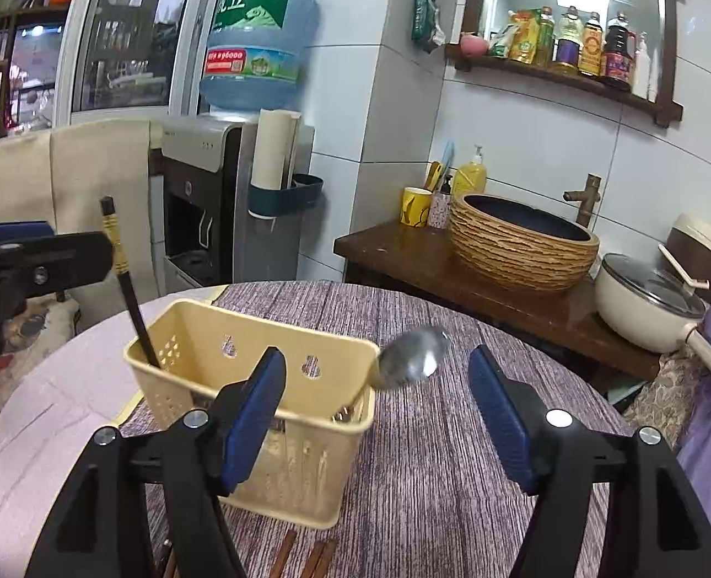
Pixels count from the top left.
<question>Camera distance of point (622, 389)?
[A] 53 cm
[B] 32 cm
[C] 86 cm
[D] 20 cm</question>
<answer>A</answer>
<question>how far past point (134, 362) is point (394, 423), depth-wise
[A] 30 cm
[B] 49 cm
[C] 18 cm
[D] 82 cm</question>
<answer>C</answer>
<question>Which is closer: point (455, 519), point (621, 288)?
[A] point (455, 519)
[B] point (621, 288)</question>
<answer>A</answer>
<question>Estimate the distance between the camera and point (184, 247).
[A] 293 cm
[B] 91 cm
[C] 163 cm
[D] 51 cm</question>
<answer>B</answer>
<question>What distance is there between point (184, 247) and point (139, 30)?
[A] 143 cm
[B] 32 cm
[C] 68 cm
[D] 300 cm</question>
<answer>C</answer>
<question>How far does point (139, 30) lie from the point of view of this shot?
[A] 106 cm
[B] 60 cm</question>
<answer>B</answer>
